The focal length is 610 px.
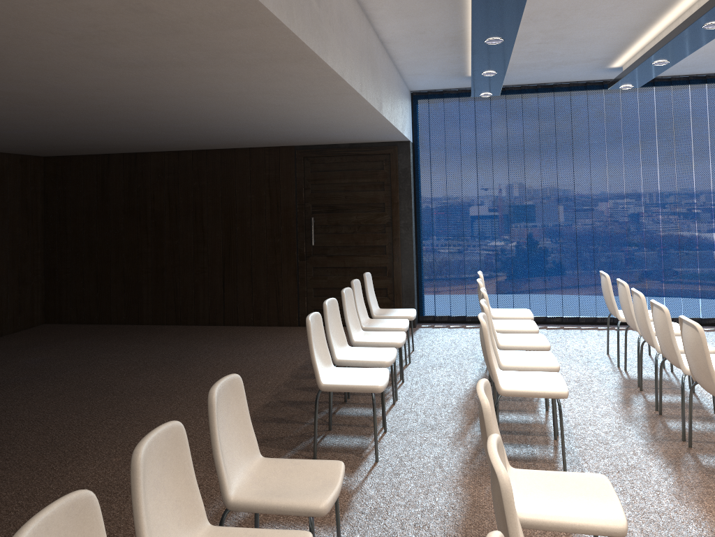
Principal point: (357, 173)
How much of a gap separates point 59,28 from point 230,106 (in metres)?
2.26

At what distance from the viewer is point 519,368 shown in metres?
4.41

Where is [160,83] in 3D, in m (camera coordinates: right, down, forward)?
(-1.24, -0.57, 3.87)

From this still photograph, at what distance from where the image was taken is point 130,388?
5.69m

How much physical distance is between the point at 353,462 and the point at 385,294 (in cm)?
422

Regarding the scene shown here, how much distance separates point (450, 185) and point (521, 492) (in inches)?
228

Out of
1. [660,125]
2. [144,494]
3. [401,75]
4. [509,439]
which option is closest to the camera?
[144,494]

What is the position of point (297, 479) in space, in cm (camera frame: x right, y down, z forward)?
(-27, 137, 274)

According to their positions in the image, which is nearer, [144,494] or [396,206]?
[144,494]

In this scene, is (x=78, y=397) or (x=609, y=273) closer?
(x=78, y=397)

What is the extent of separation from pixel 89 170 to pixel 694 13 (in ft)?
25.8

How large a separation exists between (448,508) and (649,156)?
5.85 metres

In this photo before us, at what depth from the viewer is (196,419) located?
15.9 ft

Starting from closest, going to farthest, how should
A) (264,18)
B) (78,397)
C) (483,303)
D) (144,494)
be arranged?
(144,494)
(264,18)
(483,303)
(78,397)

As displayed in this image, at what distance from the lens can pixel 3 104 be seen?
14.7 feet

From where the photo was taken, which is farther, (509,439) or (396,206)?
(396,206)

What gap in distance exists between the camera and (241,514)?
3338 mm

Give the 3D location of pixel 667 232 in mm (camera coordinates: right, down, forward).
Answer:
(3908, 737, 7706)

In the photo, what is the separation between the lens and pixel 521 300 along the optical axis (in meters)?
8.01

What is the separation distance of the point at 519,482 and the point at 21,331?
7.95 metres

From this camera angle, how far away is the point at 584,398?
5089 millimetres

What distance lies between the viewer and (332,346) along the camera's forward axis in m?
4.71

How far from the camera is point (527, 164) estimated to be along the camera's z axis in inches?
316
